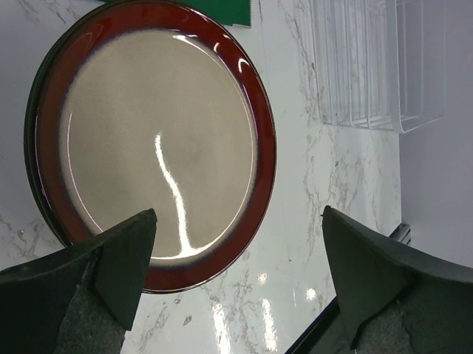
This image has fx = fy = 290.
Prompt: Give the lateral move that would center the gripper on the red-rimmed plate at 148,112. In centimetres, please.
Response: left by 6.2 centimetres

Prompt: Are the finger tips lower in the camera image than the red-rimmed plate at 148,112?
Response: yes

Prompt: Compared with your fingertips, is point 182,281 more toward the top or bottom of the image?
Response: bottom

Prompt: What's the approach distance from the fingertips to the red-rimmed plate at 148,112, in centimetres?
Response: 8.3 centimetres

